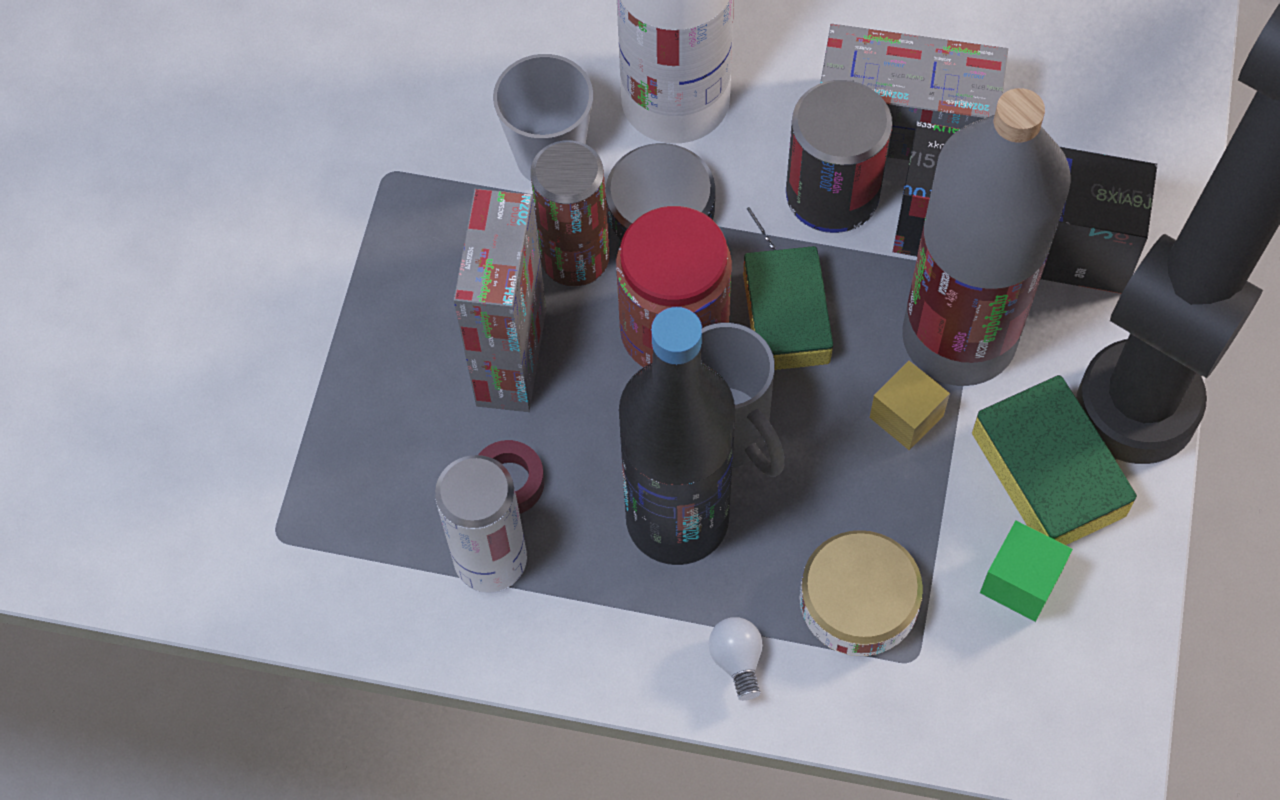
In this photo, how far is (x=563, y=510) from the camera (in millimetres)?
1517

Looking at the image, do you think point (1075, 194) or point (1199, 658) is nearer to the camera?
point (1075, 194)

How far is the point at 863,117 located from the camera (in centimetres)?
152.8

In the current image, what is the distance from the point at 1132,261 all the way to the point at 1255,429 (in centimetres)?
102.2

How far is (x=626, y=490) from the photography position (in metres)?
1.43

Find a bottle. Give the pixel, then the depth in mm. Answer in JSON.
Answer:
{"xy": [677, 446], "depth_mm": 1319}

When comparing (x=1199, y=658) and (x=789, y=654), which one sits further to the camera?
(x=1199, y=658)

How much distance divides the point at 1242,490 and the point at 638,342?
46.30 inches

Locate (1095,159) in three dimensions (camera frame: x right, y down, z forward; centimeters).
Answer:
(33.8, -17.9, 153.4)

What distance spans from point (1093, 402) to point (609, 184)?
40.2 cm

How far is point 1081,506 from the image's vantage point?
1472 mm

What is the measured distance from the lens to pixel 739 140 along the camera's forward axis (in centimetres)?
165.0

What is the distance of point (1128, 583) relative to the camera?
4.875 feet

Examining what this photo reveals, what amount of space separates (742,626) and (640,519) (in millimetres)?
103

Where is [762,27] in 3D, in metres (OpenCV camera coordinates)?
(0.101, -0.306, 1.696)

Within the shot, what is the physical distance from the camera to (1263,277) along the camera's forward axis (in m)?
2.57

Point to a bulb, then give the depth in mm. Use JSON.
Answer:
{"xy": [737, 654], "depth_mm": 1433}

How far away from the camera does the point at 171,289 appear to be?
1.60 m

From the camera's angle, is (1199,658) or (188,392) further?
(1199,658)
